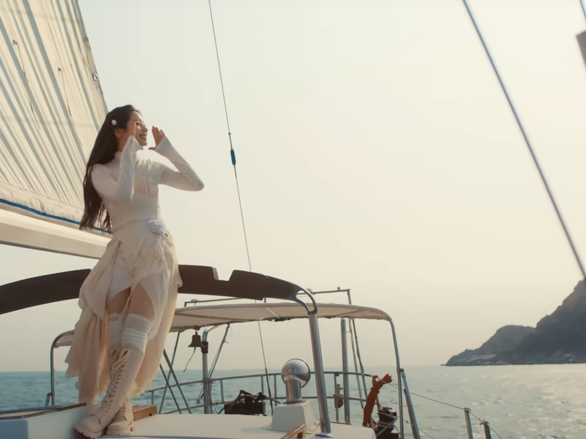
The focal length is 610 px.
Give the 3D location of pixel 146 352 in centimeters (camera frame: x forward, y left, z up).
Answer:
(313, 76, -69)

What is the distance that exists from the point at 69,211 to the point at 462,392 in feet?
155

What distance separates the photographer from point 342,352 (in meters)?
7.61

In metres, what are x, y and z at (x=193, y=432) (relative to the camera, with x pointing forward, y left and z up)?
(2.81, 0.46, -0.98)

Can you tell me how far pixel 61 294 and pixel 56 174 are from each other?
0.78 m

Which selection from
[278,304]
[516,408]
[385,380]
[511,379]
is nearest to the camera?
[278,304]

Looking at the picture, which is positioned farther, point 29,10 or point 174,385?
point 174,385

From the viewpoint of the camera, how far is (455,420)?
2728cm

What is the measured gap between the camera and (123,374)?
108 inches

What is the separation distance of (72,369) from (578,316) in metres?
23.4

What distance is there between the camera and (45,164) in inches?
137

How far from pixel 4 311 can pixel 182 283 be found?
96 cm

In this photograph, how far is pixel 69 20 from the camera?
418 centimetres

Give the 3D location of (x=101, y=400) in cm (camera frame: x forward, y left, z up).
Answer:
(278, 88, -83)

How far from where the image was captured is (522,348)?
57.2 metres

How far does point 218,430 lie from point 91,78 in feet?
9.31

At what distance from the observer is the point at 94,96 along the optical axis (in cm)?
451

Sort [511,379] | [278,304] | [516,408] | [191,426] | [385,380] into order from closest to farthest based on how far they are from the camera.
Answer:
[191,426] → [278,304] → [385,380] → [516,408] → [511,379]

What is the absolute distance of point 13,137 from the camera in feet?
10.4

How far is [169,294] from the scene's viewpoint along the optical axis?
3.07 m

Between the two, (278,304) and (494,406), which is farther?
(494,406)

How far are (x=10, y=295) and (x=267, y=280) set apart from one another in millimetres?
1372
